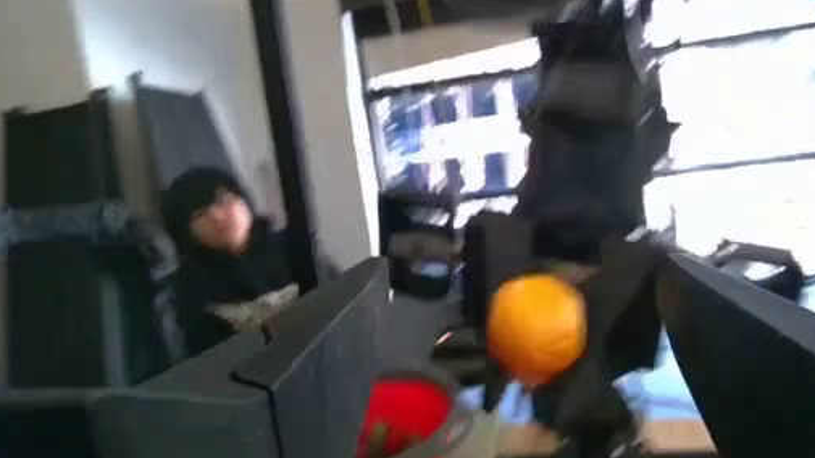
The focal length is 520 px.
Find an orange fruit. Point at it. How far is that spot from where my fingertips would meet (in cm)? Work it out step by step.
Where the fingertips would meet: pixel (533, 272), depth: about 10.9 cm
Orange fruit: pixel (536, 324), depth: about 15.3 cm
Forward = object depth - fingertip depth = 15.3 - 10.9 = 4.4 cm
Right of the fingertips: about 0.5 cm
Down from the fingertips: about 2.3 cm
Distance = sqrt(forward^2 + right^2 + down^2) = sqrt(4.4^2 + 0.5^2 + 2.3^2) = 5.0 cm
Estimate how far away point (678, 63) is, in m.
3.384
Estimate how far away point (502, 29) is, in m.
3.532
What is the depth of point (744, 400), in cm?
7.8
